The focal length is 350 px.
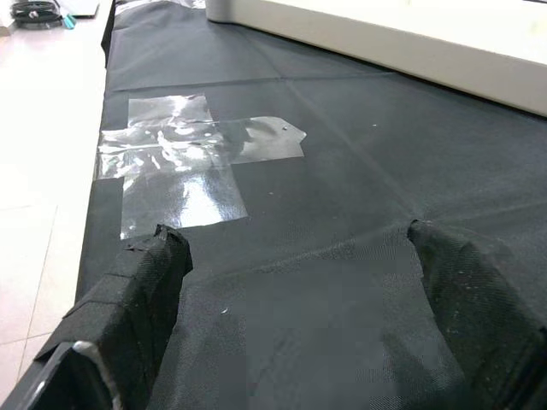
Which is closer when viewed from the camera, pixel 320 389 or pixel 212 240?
pixel 320 389

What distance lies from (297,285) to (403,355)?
4.6cm

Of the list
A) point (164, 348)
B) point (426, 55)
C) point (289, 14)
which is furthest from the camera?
point (289, 14)

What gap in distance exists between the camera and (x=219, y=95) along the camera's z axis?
288 mm

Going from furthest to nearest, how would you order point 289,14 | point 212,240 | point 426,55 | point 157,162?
point 289,14, point 426,55, point 157,162, point 212,240

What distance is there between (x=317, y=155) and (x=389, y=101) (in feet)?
0.379

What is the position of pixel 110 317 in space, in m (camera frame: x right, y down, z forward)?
(-0.030, 0.020, 0.063)

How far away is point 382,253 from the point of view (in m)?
0.159

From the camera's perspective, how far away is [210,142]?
22.8 centimetres

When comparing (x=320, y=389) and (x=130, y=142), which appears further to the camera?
(x=130, y=142)

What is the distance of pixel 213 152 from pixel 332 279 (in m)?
0.115

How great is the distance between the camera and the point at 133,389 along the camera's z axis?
0.071 metres

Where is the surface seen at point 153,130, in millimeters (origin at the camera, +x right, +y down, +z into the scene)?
(-84, -51, 236)

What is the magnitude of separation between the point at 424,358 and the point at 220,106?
8.64 inches

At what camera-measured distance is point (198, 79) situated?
31.4 cm

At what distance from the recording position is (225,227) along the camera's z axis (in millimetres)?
168

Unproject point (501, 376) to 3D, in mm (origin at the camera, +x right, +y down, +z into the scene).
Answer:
(43, 33, 68)

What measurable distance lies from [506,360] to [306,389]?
0.216ft

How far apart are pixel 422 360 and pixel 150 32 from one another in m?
0.453

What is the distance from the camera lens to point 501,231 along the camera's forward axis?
6.79 inches

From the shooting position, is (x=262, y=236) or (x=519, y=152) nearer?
(x=262, y=236)

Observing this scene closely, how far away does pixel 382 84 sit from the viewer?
325 millimetres

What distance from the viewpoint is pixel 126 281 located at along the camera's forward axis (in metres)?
0.071
